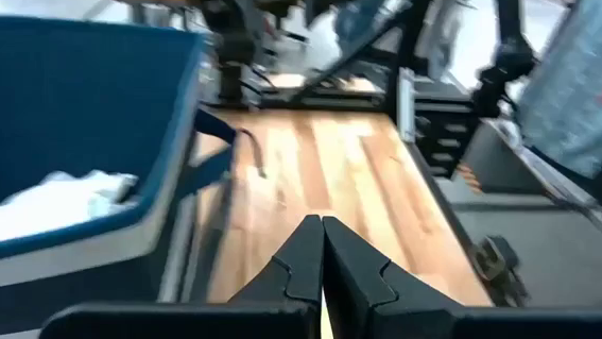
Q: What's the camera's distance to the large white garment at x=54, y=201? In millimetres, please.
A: 348 mm
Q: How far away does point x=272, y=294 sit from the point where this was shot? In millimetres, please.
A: 60 mm
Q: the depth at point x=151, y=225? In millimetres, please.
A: 189 mm
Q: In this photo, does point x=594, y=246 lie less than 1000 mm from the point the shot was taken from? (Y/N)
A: N
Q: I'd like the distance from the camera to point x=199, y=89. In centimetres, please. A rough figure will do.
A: 32 cm
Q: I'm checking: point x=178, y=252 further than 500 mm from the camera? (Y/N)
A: N
